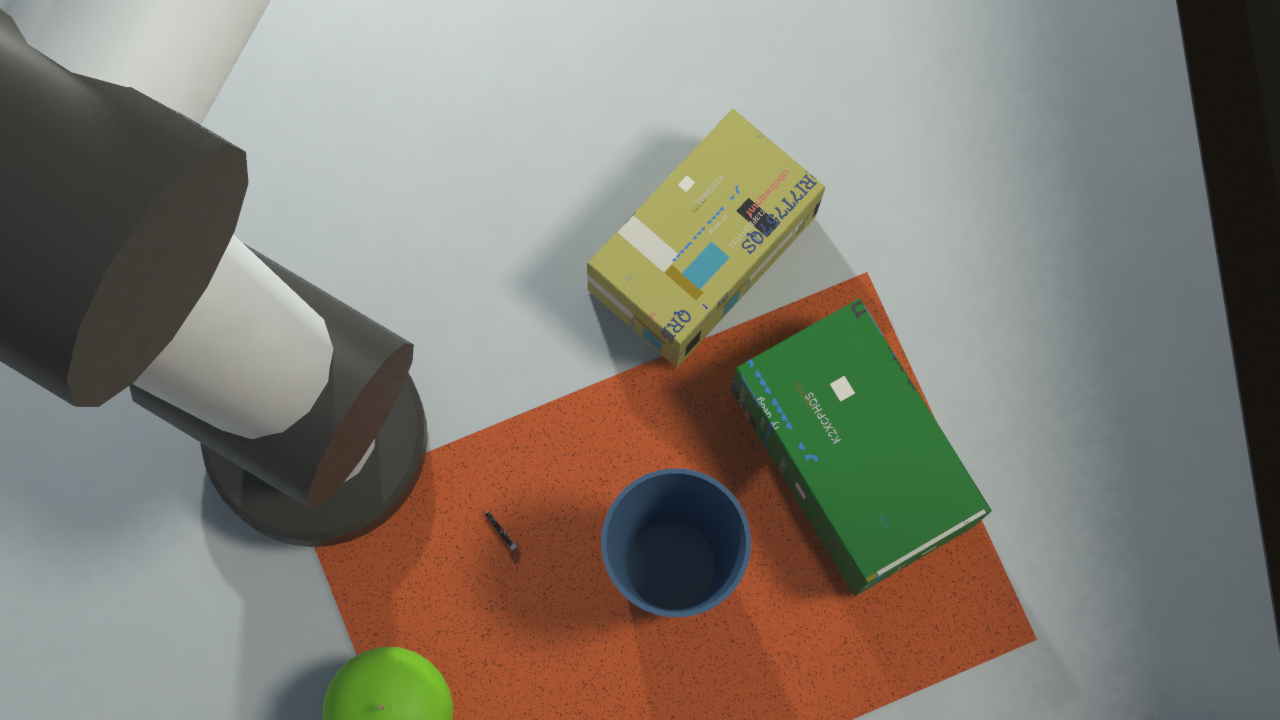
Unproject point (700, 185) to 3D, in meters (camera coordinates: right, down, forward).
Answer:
(0.037, -0.108, 1.341)

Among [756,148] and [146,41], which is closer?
[146,41]

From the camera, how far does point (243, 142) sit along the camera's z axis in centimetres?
141.3

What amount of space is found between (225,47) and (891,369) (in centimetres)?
63.5

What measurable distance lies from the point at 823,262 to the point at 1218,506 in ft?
0.964

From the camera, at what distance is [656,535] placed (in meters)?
1.354

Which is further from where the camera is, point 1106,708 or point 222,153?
point 1106,708

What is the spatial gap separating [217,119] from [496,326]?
231mm

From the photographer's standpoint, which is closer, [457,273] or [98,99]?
[98,99]

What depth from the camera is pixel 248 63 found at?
1.425 meters

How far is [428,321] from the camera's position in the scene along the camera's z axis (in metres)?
1.388

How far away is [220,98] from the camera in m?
1.420

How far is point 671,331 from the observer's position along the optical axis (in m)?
1.320

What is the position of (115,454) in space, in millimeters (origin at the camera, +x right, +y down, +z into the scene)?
(-331, 60, 1365)

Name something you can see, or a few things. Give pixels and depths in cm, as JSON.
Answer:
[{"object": "cup", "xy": [676, 542], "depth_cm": 135.4}, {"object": "box", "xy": [858, 446], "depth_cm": 130.7}]

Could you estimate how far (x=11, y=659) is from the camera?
133.6 centimetres

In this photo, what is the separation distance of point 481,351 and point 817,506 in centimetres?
24.1

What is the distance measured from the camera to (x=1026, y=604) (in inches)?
53.31
